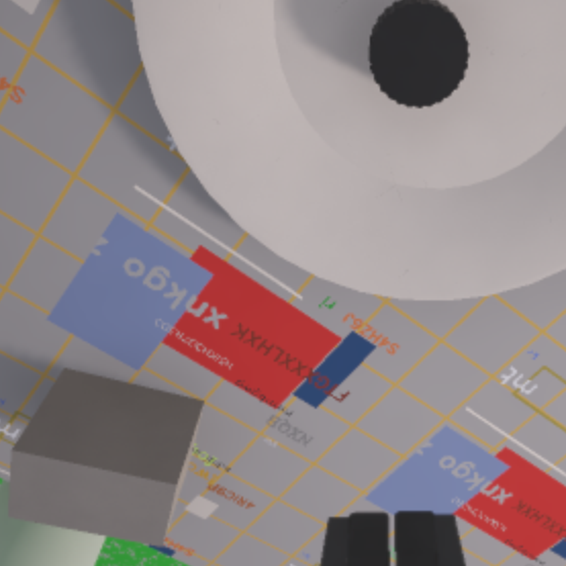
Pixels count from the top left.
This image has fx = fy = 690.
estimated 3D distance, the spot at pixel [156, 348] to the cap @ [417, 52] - 184 millimetres
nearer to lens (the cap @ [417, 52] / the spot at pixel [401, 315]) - The cap @ [417, 52]
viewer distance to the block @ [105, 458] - 310 millimetres
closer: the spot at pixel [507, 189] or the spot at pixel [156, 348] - The spot at pixel [507, 189]
